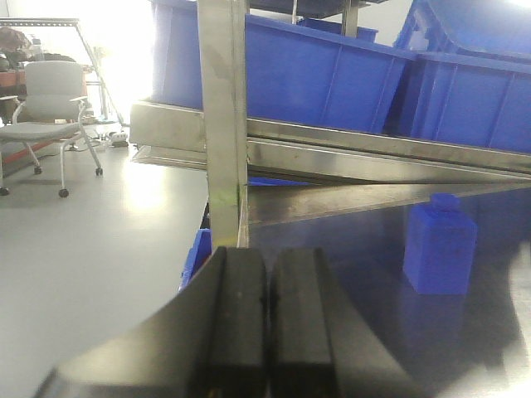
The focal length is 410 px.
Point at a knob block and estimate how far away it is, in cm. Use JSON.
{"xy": [440, 244], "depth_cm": 35.8}
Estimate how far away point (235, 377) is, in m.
0.070
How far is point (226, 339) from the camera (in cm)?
7.6
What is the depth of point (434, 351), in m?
0.303
